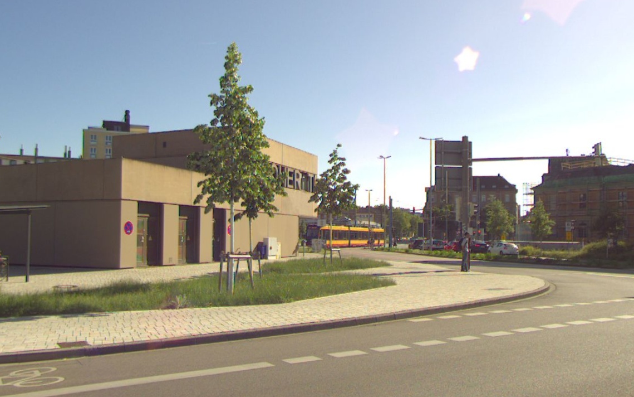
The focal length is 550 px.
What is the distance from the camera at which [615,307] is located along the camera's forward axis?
1101 cm

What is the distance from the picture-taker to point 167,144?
33.2 meters

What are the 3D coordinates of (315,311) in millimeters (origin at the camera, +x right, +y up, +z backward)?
(-37, -1932, -9728)

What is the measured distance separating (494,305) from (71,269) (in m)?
16.2

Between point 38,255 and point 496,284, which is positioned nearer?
point 496,284

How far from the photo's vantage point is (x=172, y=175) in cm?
2631

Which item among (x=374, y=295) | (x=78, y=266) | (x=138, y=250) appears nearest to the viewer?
(x=374, y=295)

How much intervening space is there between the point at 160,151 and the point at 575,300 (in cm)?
2655

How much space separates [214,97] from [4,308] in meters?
6.63

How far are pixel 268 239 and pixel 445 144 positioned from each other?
12947 mm

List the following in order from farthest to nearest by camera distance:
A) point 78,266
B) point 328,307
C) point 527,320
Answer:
1. point 78,266
2. point 328,307
3. point 527,320

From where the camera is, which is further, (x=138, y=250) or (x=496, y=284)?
(x=138, y=250)

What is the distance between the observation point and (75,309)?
10.4 metres

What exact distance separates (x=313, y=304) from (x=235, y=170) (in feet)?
14.4

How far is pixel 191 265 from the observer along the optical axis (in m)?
24.0

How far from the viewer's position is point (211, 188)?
43.8ft

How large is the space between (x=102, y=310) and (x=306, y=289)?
16.7ft

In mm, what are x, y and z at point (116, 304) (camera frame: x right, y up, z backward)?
(-4170, -2104, -11168)

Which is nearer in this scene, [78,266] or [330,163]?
[78,266]

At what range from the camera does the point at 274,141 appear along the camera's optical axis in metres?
36.8

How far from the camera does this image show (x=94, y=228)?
2326 centimetres

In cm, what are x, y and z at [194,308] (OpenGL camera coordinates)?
(-234, -201, -1029)

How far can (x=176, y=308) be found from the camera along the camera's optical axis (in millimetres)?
10324
